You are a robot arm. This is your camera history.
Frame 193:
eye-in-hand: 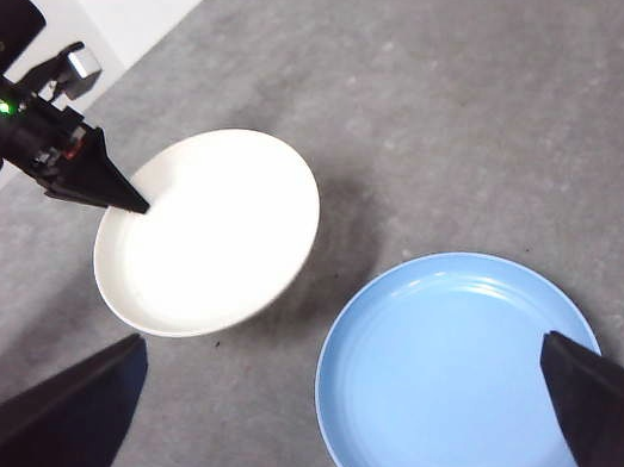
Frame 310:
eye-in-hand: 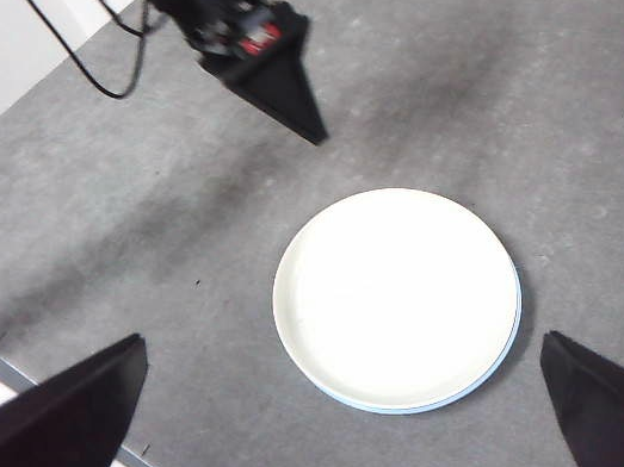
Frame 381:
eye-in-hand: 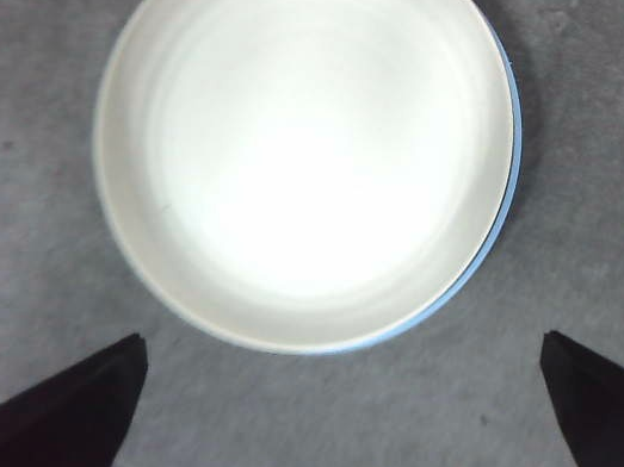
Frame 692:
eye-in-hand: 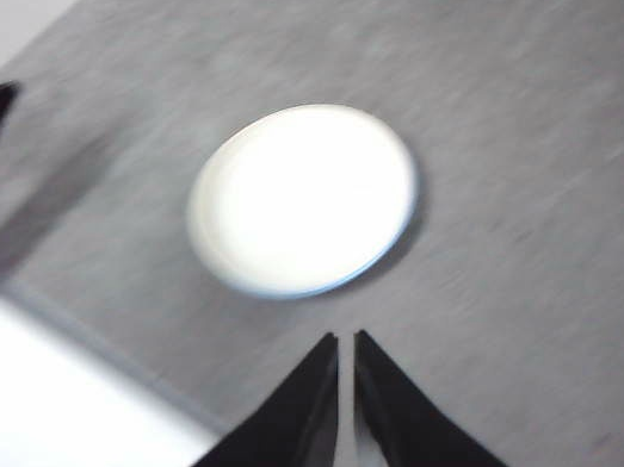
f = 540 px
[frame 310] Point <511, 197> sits 504 millimeters from the camera.
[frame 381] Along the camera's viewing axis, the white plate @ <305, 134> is 281 millimeters out.
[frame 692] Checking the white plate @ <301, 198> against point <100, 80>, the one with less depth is the white plate @ <301, 198>.
